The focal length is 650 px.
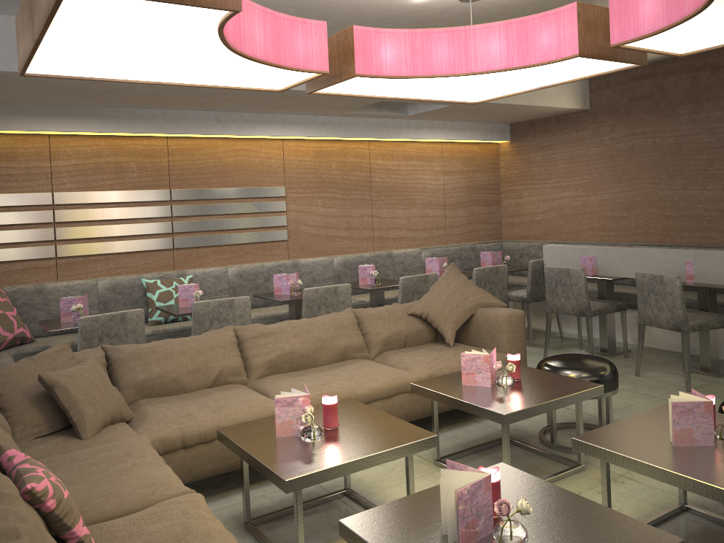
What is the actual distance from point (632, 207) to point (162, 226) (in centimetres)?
430

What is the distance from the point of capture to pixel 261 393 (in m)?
3.43

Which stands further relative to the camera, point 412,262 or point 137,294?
point 412,262

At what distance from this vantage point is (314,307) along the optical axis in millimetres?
4571

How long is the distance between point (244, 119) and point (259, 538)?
12.5 feet

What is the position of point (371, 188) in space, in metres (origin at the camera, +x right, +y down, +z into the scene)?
(0.09, -0.84, 6.53)

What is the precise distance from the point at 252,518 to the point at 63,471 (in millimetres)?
799

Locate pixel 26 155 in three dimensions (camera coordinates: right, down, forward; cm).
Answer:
(-253, -88, 483)

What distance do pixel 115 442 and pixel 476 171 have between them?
545 cm

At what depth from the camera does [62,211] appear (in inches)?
196

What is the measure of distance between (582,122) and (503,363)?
376 centimetres

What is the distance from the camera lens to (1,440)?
2169 mm

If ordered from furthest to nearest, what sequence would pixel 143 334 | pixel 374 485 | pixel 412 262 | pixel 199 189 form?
pixel 412 262 > pixel 199 189 > pixel 143 334 > pixel 374 485

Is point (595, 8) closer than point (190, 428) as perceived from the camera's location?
Yes

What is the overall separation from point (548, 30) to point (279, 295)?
9.90 ft

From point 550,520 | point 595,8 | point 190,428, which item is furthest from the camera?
point 190,428

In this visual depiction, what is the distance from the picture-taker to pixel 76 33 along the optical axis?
6.56 ft

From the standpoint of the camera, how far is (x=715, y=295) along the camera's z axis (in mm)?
4677

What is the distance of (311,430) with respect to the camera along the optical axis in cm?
255

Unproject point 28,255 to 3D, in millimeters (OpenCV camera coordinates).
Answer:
(-2511, -120, 4874)

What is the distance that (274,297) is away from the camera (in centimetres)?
494

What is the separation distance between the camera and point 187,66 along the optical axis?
251 cm

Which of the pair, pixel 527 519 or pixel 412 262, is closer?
pixel 527 519
